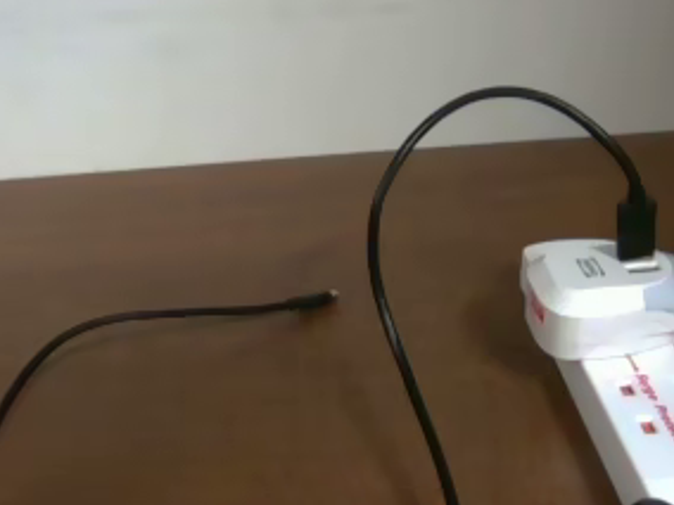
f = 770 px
How much distance separates the camera from the surface at x=266, y=295?
=> 0.454 m
From where this photo was taken, how far away is the surface at x=81, y=41?
=> 0.567 m
Depth of the surface at x=157, y=164 from the viewer?
=> 0.621 m
What's the z-distance of the surface at x=663, y=406 from the camera?
=> 0.325 m
depth of the surface at x=402, y=46
=> 0.588 m
